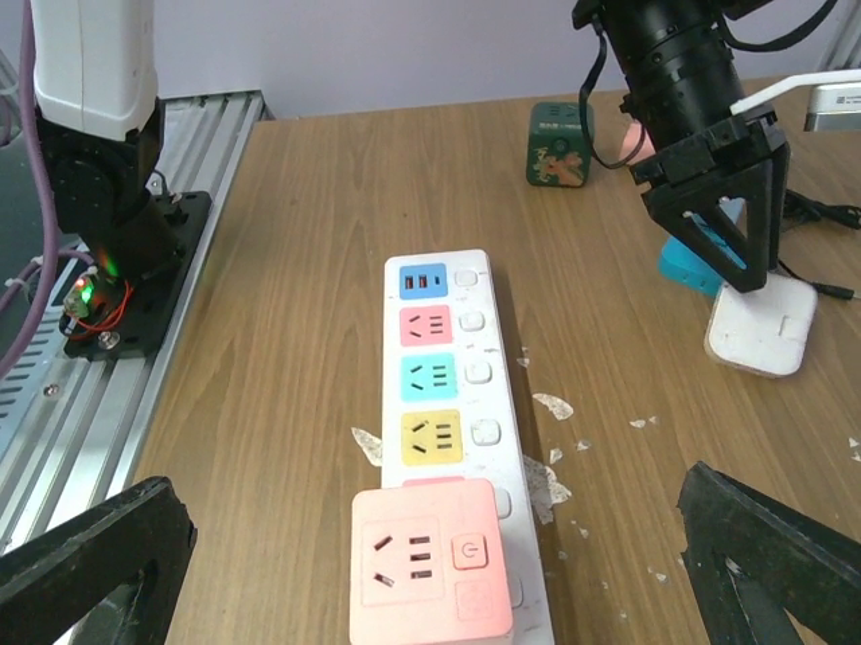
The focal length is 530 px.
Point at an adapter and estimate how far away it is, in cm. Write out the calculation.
Location: (428, 583)
Edge pixels: (351, 561), (503, 561)
Size in the image = 503 - 351 = 152 px
Real size ≈ 5.8 cm
Depth = focal length · real size / size in the image = 530 · 5.8 / 152 = 20.2 cm
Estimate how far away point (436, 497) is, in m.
0.215
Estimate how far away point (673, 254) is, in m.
0.403
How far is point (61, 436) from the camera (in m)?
0.352
